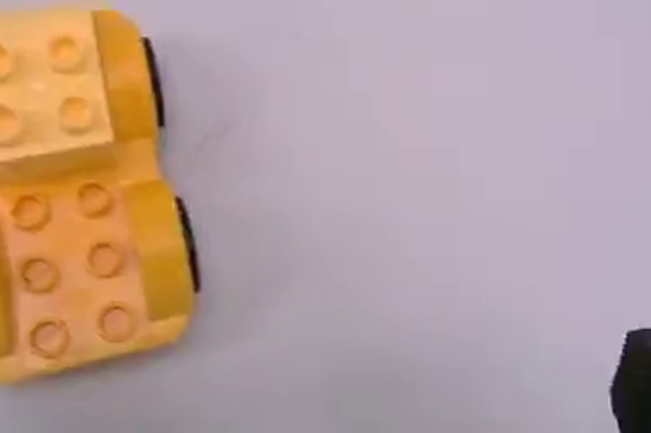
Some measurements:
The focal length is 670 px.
Operator: Looking from the camera, where would a wedge on the black wheel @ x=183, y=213 stop it from drifting sideways into the yellow car, left or right?
Robot: Left.
Operator: Were the wrist camera rolled upside down about its lens axis, would the yellow car show up to the left or right of the black wheel?
Robot: Right.
